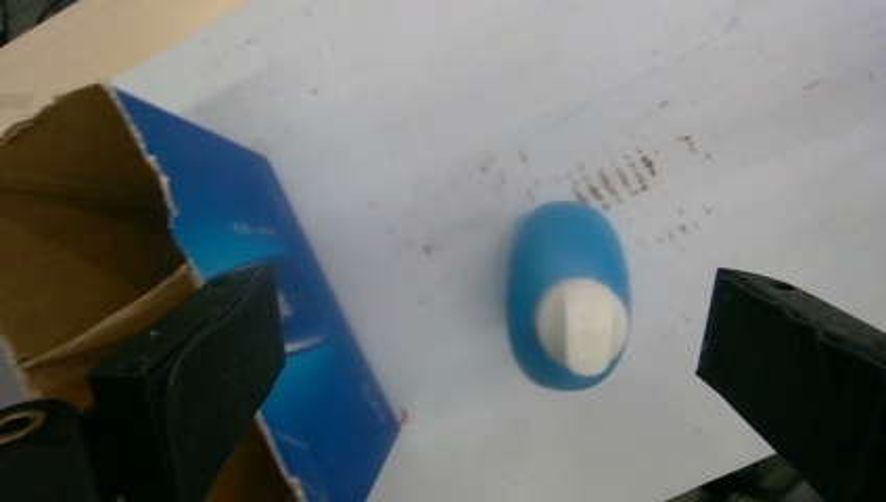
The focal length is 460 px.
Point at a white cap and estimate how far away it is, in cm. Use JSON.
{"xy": [581, 325], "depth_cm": 15.9}
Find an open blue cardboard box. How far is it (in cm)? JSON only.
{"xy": [232, 201], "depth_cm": 27.2}
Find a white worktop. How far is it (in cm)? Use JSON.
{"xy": [439, 103], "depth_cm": 35.6}
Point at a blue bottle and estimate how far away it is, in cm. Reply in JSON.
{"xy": [567, 283], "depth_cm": 17.1}
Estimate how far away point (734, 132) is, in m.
0.338
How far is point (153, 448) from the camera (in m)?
0.057
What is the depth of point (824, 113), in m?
0.333
